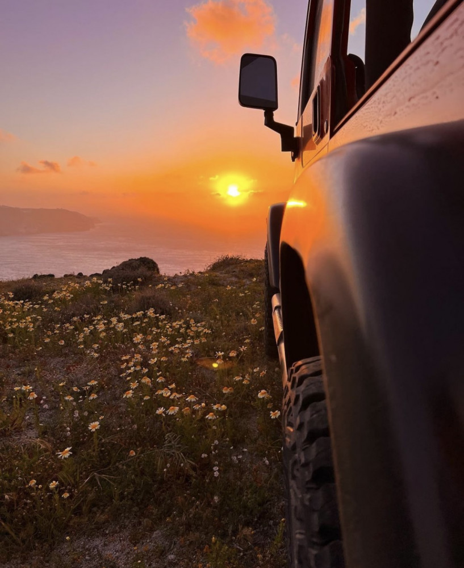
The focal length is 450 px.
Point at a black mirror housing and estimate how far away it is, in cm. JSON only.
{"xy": [258, 82], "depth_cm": 169.9}
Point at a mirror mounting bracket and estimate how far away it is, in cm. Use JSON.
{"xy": [283, 133], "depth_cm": 182.5}
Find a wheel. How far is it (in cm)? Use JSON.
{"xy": [268, 312], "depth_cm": 214.1}
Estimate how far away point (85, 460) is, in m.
1.580
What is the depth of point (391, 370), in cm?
63.7
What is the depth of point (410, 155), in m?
0.678
